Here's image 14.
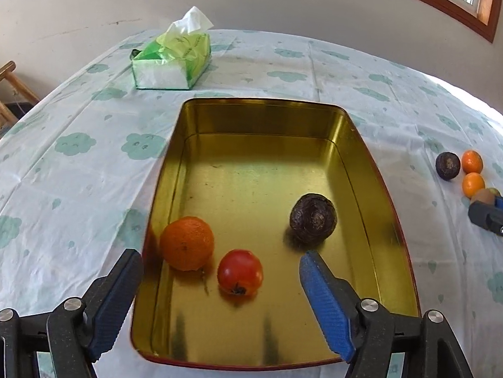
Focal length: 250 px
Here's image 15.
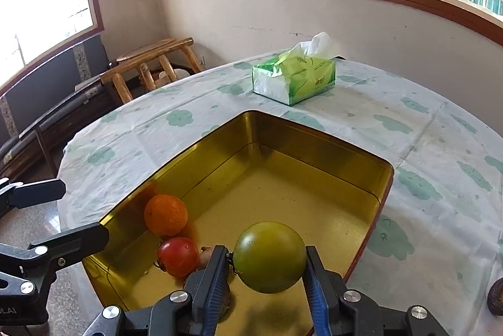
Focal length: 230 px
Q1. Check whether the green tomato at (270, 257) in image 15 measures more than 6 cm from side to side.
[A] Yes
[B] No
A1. [B] No

